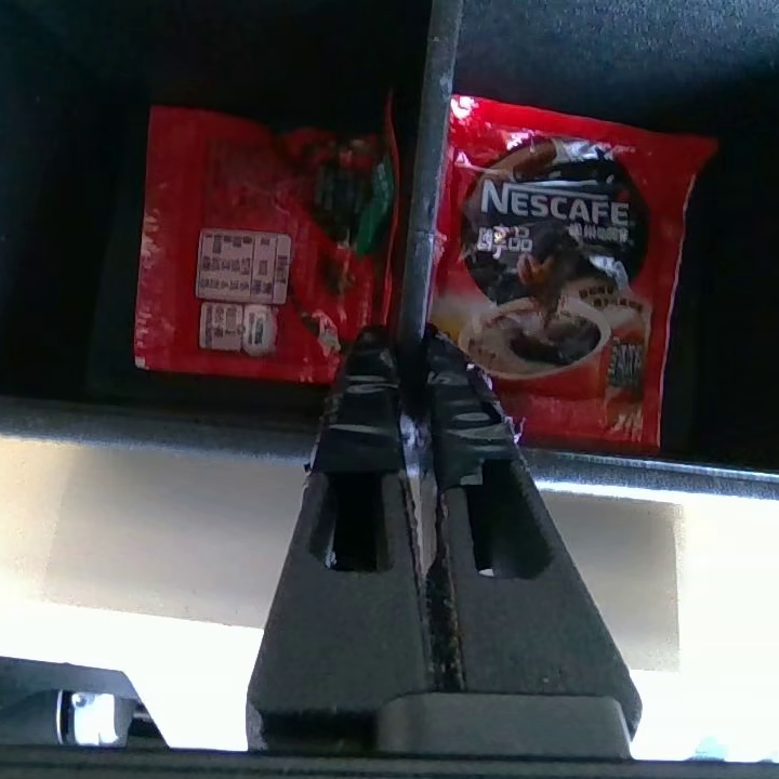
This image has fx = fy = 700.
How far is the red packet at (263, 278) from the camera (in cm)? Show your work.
Real size ~ 5.8 cm
Endpoints: (256, 377), (274, 134)
Apparent size = sqrt((274 - 256)**2 + (377 - 134)**2) = 244 px
Distance from the camera = focal length * real size / apparent size = 700 * 5.8 / 244 = 16.6 cm
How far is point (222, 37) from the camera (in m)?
0.141
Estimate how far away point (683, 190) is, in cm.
15.6
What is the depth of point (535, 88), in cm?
14.4
